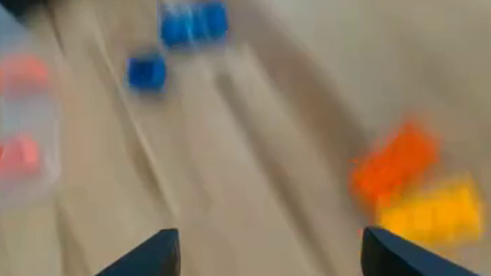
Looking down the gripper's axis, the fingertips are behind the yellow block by 6.9 inches.
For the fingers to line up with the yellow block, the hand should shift 5.0 inches to the right.
